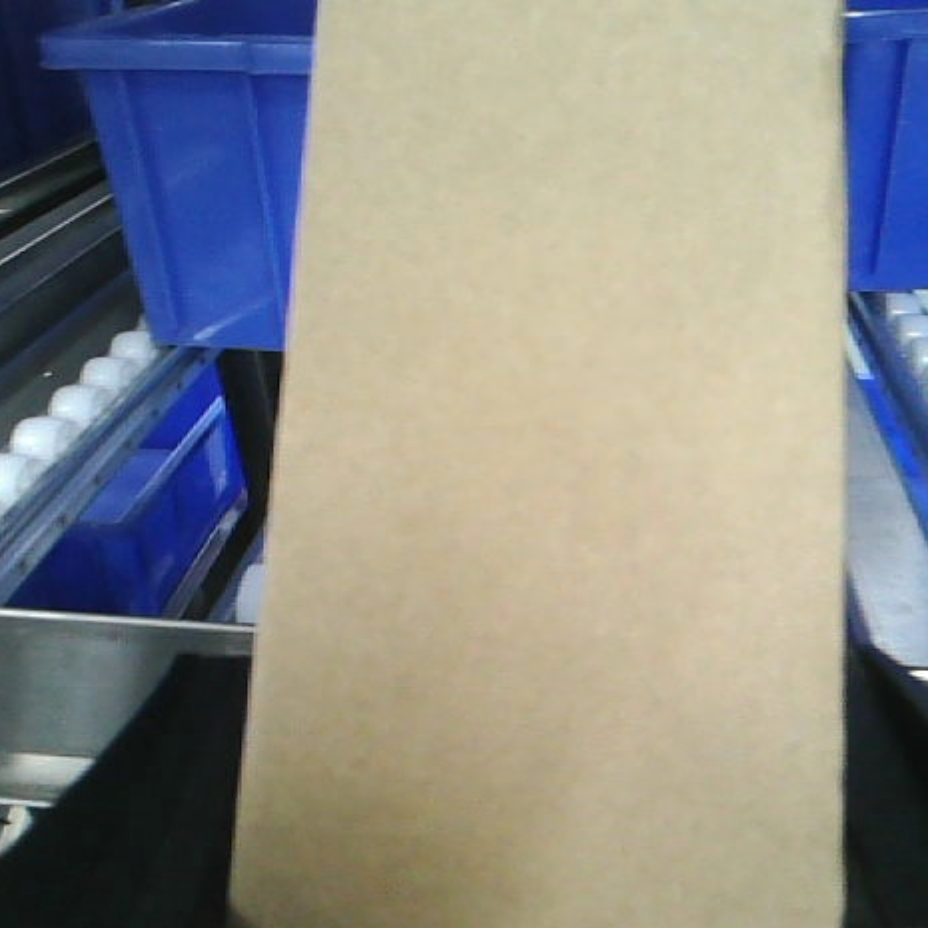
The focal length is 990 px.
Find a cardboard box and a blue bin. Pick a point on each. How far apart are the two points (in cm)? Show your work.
Cardboard box: pixel (553, 501), depth: about 8.3 cm
Blue bin: pixel (204, 180), depth: about 53.5 cm
Gap across the image: about 22.4 cm
Depth gap = 53.5 - 8.3 = 45.2 cm
Straight-line distance = sqrt(gap across the image^2 + depth gap^2) = sqrt(22.4^2 + 45.2^2) = 50.4 cm
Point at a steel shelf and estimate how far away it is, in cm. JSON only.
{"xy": [36, 647], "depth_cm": 34.6}
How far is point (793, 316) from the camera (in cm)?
8.4
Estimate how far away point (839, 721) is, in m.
0.08
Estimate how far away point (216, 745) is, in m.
0.09
